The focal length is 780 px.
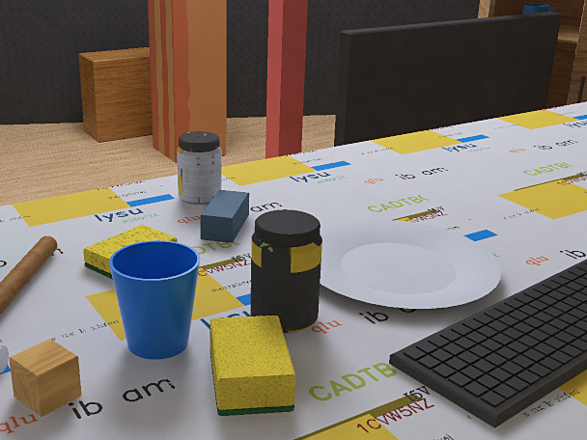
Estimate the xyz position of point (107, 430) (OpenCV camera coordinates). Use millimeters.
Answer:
(-166, 189, 690)

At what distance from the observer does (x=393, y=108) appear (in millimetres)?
2110

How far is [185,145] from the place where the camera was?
1.149 metres

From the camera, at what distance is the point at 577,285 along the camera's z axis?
951mm

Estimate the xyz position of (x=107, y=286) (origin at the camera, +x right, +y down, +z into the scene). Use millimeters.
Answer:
(-226, 80, 937)

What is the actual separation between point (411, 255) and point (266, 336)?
0.333m

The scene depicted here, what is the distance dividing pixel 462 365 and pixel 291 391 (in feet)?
0.599

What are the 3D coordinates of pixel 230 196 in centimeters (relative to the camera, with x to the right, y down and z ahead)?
(-9.1, -3.4, 112.1)

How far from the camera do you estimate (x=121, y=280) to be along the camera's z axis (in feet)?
2.483

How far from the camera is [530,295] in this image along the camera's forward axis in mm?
921

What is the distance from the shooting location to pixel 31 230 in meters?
1.077

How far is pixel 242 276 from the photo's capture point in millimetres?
974

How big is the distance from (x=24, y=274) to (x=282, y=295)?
31.9 cm

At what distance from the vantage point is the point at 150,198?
47.33 inches

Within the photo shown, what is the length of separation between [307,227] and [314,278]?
0.057 m

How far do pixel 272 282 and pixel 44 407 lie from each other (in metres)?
0.262

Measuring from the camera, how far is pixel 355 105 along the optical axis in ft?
6.673
